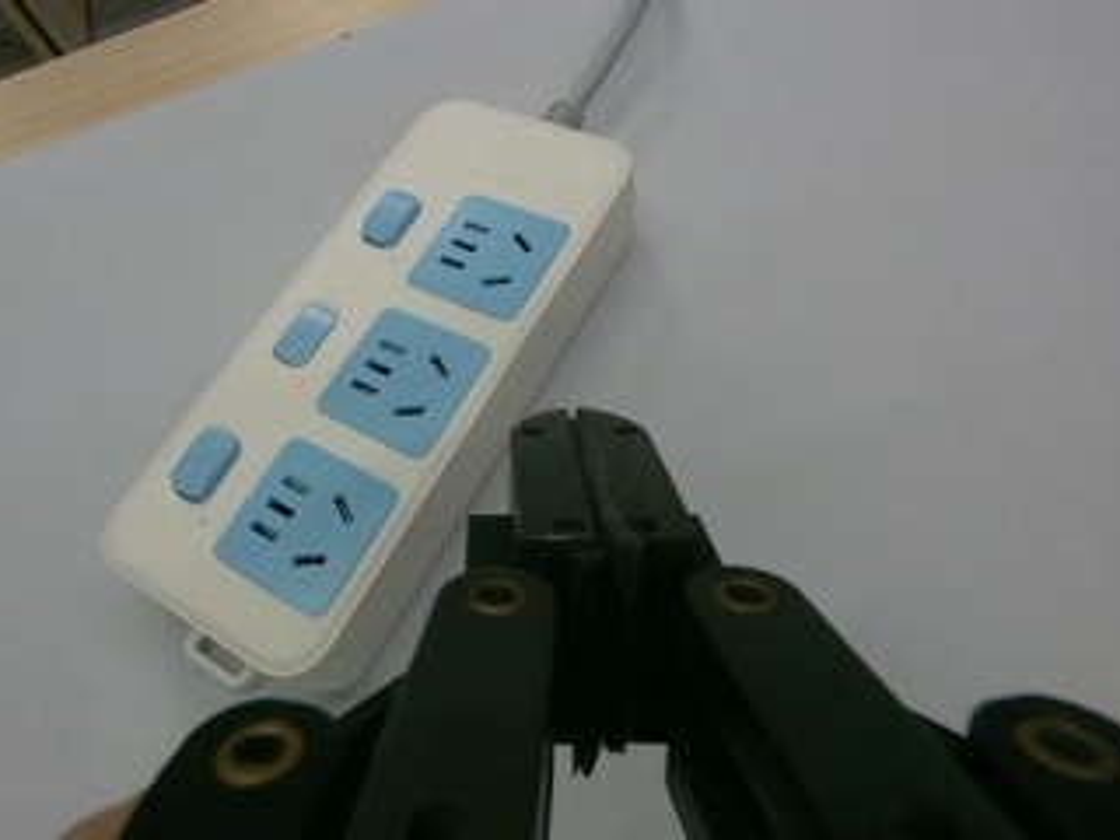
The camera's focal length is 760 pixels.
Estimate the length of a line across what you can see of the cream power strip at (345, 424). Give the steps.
Real span ≈ 17.5 cm
Edges: (197, 658), (539, 121)
Apparent span = √((539 - 197)² + (658 - 121)²) = 637 px
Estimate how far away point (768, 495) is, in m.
0.190
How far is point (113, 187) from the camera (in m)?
0.288
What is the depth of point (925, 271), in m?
0.211
